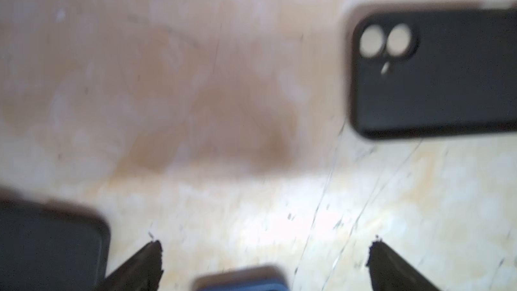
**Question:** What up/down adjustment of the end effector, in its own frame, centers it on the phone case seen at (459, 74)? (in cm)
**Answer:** up 5.5

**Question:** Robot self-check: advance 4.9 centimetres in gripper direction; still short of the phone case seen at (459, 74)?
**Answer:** Yes.

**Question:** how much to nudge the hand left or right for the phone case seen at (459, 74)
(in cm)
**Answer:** right 12.9

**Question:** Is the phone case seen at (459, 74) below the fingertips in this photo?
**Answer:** No.

